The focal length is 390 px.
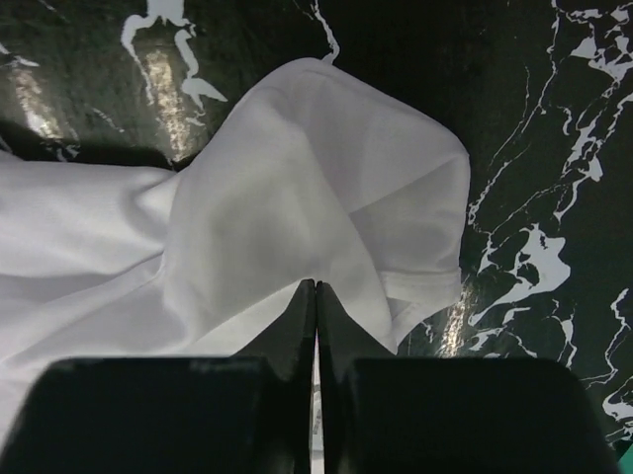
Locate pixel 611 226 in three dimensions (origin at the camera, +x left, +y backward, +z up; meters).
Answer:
(-0.114, -0.150, 0.006)

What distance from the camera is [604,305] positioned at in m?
0.176

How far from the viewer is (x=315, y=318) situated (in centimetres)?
10.7

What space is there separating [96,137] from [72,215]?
28 millimetres

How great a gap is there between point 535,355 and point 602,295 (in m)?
0.045

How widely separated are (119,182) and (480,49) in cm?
12.2

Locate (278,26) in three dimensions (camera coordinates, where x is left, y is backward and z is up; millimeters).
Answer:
(12, -110, 61)

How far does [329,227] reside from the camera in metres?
0.137

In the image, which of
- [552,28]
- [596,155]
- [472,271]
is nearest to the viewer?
[552,28]

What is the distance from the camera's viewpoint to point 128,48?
113 millimetres

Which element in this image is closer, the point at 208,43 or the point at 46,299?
the point at 208,43

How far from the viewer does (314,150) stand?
12.4cm

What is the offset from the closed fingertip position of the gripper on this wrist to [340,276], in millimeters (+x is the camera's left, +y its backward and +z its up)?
(-10, 0, 6)

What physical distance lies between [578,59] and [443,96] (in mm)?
40

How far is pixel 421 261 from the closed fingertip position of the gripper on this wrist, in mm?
43

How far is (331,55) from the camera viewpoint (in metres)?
0.114

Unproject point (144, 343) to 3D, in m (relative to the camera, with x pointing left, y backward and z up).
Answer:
(0.066, -0.144, -0.038)

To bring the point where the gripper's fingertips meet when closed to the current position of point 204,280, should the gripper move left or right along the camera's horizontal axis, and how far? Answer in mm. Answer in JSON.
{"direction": "left", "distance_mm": 39}

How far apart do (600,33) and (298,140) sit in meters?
0.092

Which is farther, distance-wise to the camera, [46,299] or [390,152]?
[46,299]

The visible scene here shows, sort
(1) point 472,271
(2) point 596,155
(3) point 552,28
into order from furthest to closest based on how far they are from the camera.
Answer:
(1) point 472,271
(2) point 596,155
(3) point 552,28

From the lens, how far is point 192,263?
13.2 cm

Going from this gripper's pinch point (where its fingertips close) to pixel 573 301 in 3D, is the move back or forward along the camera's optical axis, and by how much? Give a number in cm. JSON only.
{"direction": "forward", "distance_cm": 2.5}

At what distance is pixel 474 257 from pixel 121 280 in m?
0.141

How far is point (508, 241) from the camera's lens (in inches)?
6.08

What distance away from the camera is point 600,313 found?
179mm

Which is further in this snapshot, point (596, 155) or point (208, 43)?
point (596, 155)
